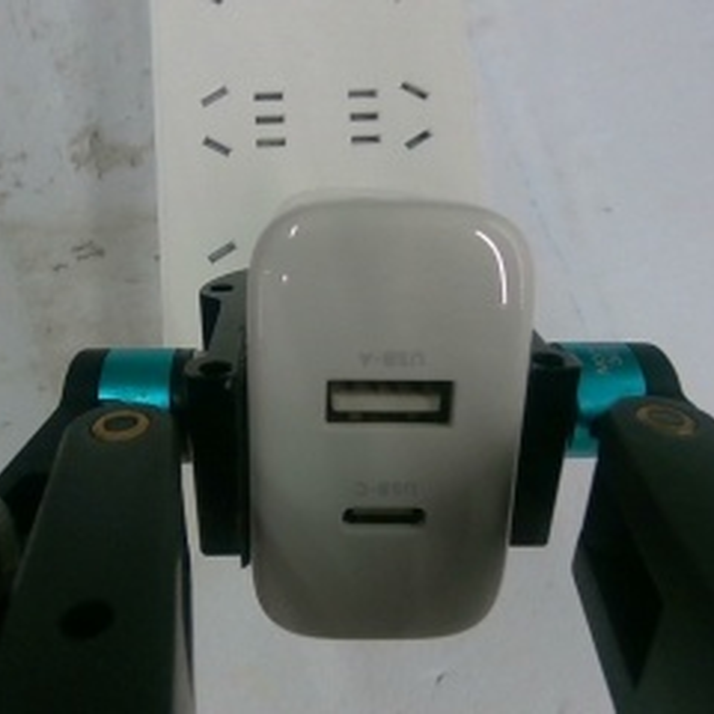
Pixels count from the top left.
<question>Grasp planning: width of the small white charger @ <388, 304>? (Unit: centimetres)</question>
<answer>3.5 cm</answer>
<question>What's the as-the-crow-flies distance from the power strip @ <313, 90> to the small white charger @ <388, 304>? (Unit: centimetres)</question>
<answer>11.2 cm</answer>
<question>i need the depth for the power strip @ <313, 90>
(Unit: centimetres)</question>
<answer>17.2 cm</answer>
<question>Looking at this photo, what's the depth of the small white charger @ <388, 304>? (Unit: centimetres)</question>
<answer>8.1 cm</answer>
